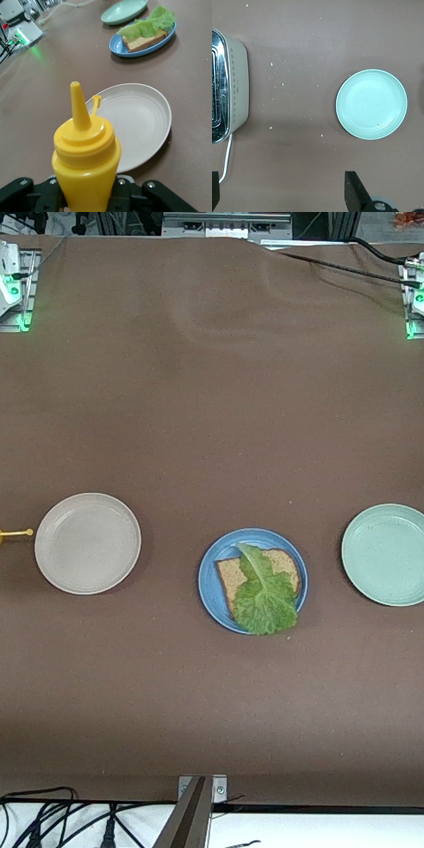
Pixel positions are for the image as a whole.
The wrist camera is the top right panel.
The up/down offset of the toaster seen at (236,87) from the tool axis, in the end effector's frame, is 5.1 cm up.
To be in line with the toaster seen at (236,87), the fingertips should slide 12.5 cm left.
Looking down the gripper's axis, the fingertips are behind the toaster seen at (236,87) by 32.8 cm.
